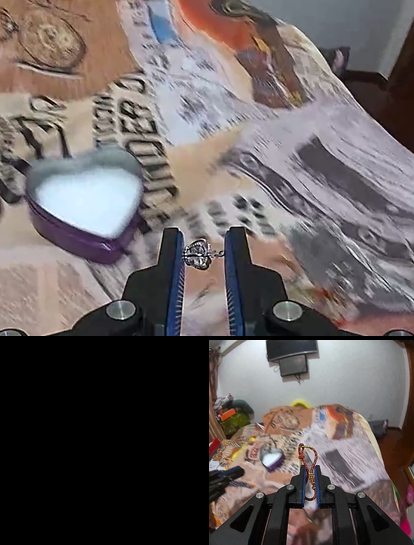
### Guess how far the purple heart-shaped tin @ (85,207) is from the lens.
approximately 10.8 in

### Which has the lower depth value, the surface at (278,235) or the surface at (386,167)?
the surface at (278,235)

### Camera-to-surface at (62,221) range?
approximately 9.8 in

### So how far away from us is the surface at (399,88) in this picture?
approximately 79.8 in

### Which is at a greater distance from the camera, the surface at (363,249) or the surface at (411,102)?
the surface at (411,102)

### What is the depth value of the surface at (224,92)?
approximately 20.2 in

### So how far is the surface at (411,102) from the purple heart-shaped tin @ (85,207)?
approximately 85.1 in

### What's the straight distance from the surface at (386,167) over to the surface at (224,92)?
approximately 9.6 in

